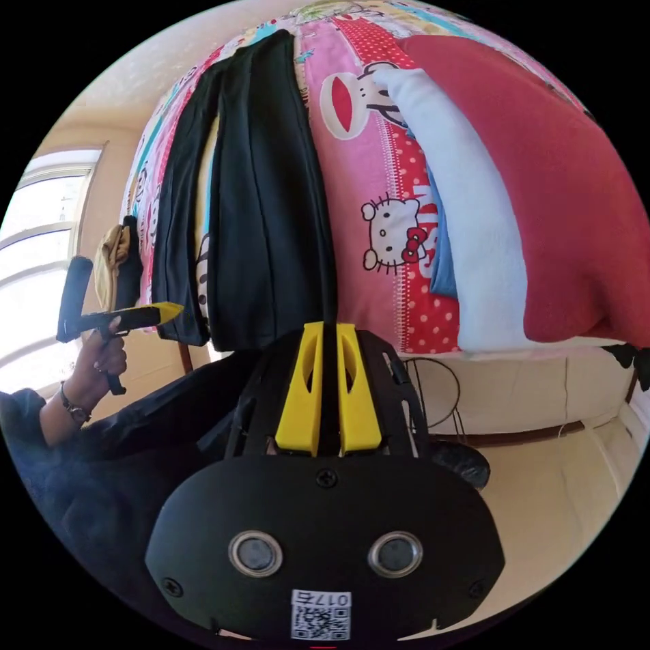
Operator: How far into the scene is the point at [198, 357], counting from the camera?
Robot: 143.1 cm
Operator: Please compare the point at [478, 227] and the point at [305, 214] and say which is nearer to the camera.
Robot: the point at [478, 227]
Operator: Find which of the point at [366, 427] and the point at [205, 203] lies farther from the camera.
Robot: the point at [205, 203]
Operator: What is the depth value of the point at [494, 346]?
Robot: 10.2 cm
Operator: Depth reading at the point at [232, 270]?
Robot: 24.0 cm
